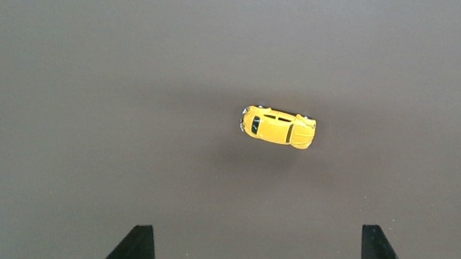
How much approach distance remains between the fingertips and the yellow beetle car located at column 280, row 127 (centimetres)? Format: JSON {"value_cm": 33}
